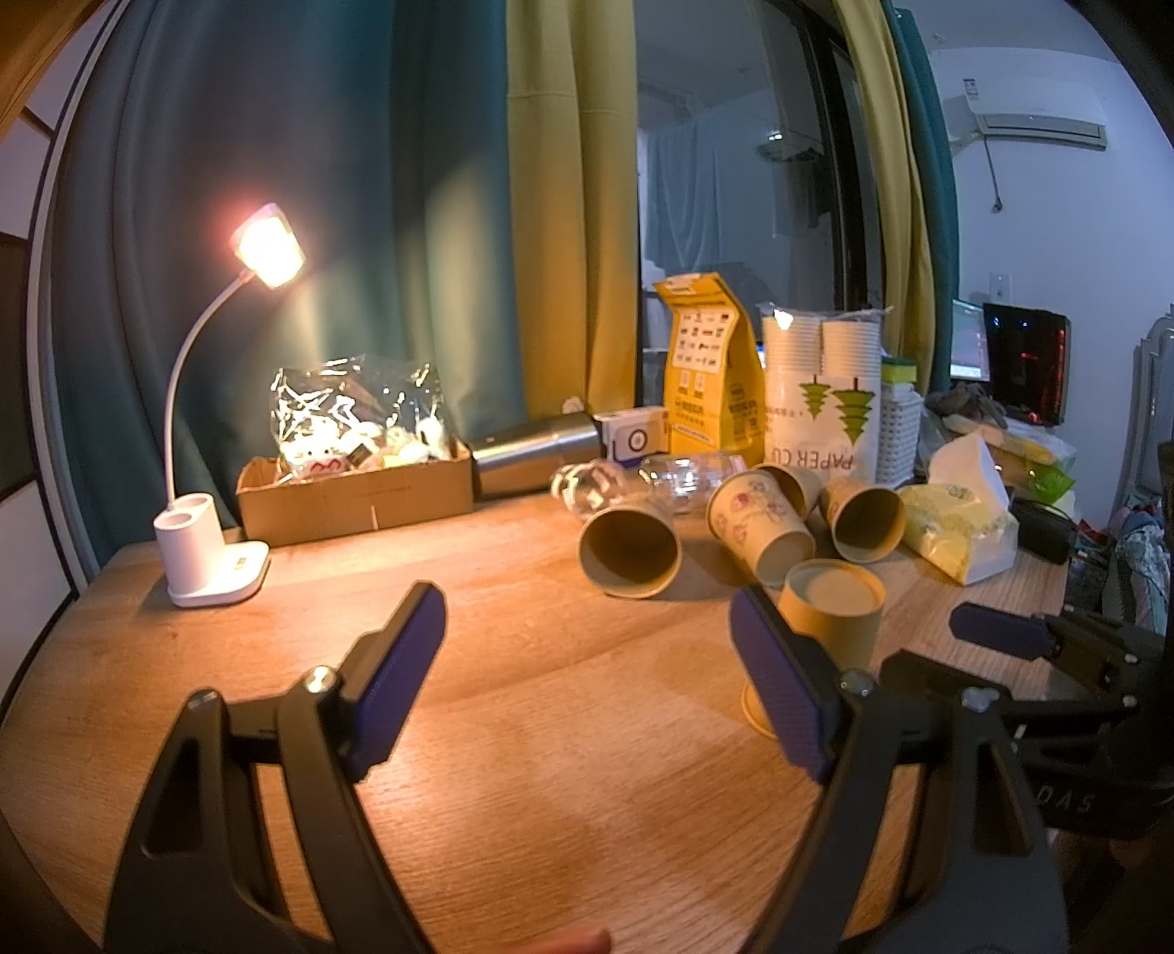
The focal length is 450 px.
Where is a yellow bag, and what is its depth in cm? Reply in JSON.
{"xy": [711, 372], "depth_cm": 53.0}
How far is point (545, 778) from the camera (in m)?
0.176
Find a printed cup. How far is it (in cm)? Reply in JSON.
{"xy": [629, 544], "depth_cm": 36.4}
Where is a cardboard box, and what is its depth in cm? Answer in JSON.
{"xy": [356, 501], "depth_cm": 41.9}
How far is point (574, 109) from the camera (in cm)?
41.6
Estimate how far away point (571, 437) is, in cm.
53.7
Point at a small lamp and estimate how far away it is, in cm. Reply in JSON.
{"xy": [210, 571], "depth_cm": 29.1}
